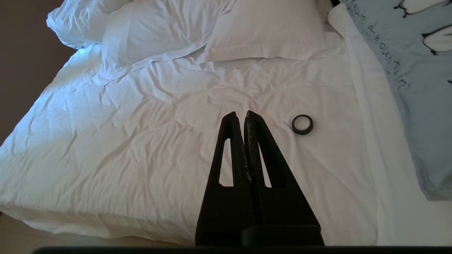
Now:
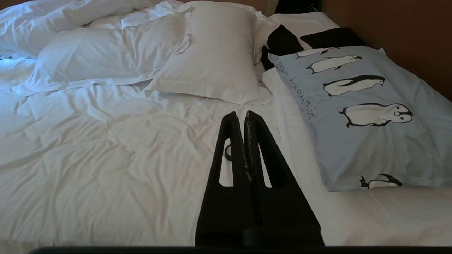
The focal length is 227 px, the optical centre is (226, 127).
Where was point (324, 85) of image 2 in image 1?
[423, 36]
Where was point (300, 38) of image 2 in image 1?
out of view
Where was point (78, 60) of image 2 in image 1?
[133, 41]
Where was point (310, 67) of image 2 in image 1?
[400, 5]
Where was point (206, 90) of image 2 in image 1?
[262, 51]
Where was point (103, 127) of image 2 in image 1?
[170, 109]
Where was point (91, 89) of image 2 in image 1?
[151, 68]
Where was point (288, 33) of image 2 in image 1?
out of view
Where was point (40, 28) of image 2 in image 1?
[95, 13]
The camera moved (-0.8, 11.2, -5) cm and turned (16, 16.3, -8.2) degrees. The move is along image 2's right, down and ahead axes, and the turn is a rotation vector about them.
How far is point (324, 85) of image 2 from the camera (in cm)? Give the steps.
Match in image 1: (423, 36)
Lens distortion: small
Corrected for the turn = (423, 36) rotated by (-16, -16.3, 8.2) degrees = (328, 131)
Shift in y = 131 − 85 = 46 px
Pixels from centre = 131 − 127 = 4 px
Depth = (focal length × move down − pixels from centre × move ahead) ÷ shift = (227 × 11.2 − 4 × (-5)) ÷ 46 = (2542.4 − (-20)) ÷ 46 = 2562.4 ÷ 46 = 55.7 cm
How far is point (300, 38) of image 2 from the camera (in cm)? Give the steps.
Match in image 1: out of view, so can't triangulate
Depth ≈ 120.0 cm
